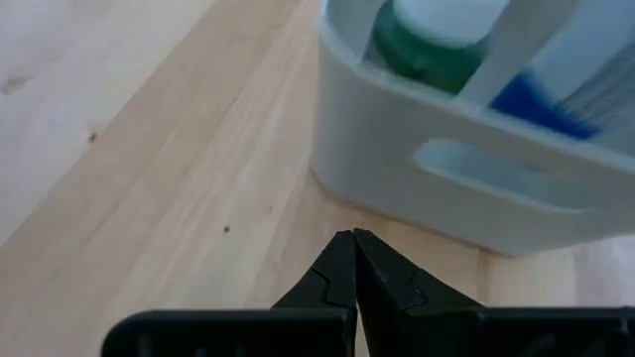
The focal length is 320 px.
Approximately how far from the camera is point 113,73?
17.2cm

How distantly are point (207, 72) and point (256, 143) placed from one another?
0.06 metres

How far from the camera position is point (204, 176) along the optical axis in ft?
0.50

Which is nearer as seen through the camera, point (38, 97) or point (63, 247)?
point (63, 247)

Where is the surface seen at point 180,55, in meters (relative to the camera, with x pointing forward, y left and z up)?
(0.186, 0.082, 0.074)

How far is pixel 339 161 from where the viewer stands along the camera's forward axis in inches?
4.98

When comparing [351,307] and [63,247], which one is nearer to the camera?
[351,307]

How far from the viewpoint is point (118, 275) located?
12.8cm

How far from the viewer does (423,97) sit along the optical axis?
0.274ft

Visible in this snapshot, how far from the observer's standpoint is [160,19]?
196mm

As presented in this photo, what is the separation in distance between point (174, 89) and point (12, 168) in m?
0.08

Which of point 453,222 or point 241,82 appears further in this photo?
point 241,82

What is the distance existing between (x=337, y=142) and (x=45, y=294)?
0.12m

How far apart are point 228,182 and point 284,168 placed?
28 millimetres

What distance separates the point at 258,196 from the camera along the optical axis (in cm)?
15.4

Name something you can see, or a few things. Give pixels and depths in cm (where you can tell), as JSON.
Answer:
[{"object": "tray", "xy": [466, 170]}, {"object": "green-capped bottle", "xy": [427, 40], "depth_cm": 8.7}]

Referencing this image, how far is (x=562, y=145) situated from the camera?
84mm

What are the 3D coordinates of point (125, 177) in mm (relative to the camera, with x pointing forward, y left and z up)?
(147, 90, 2)
